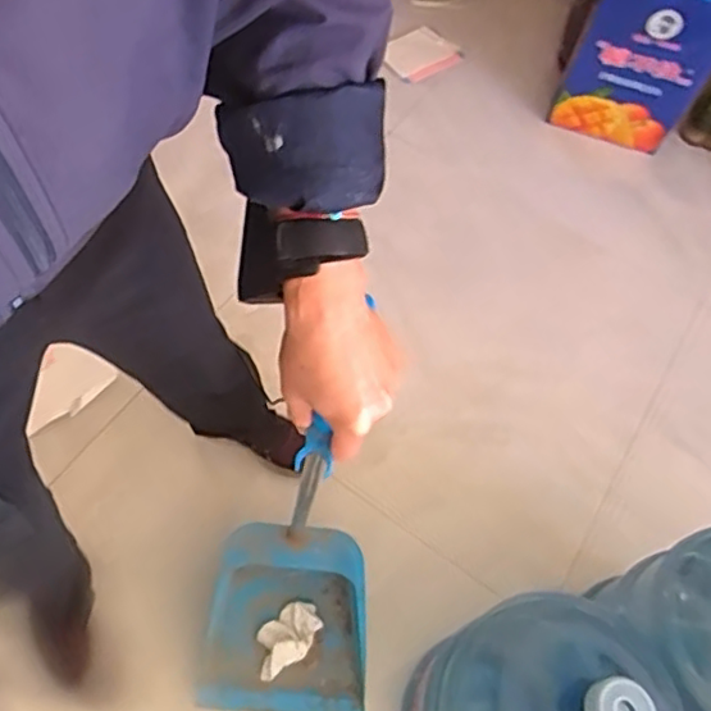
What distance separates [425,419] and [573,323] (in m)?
0.35

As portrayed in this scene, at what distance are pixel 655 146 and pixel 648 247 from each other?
284 mm

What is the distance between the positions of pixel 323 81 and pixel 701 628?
86.0cm

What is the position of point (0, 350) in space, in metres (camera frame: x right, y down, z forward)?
(-0.282, -0.005, 0.553)

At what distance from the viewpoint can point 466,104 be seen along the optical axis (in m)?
1.78

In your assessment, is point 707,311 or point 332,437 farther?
point 707,311

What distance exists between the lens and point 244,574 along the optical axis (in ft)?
3.68

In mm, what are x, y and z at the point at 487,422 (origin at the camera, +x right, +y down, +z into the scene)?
(250, 124, 1418)

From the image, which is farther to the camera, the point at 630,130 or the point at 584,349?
the point at 630,130

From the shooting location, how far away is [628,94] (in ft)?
5.22

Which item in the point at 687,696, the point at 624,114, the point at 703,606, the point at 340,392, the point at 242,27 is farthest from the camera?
the point at 624,114

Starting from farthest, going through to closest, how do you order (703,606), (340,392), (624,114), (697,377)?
(624,114) > (697,377) > (703,606) > (340,392)

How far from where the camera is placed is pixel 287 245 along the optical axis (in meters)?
0.41

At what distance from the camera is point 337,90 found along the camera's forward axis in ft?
1.26

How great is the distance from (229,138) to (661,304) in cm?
127.2

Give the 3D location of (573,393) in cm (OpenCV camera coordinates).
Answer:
(40.8, 6.8, 140.0)

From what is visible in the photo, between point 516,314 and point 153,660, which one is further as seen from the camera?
point 516,314

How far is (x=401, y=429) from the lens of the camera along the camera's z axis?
143.1 cm

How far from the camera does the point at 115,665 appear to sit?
1155 millimetres

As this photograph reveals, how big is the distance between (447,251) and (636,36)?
0.58 meters

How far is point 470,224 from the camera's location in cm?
154.7

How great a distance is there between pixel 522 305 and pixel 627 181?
1.383 ft

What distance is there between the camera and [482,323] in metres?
1.46
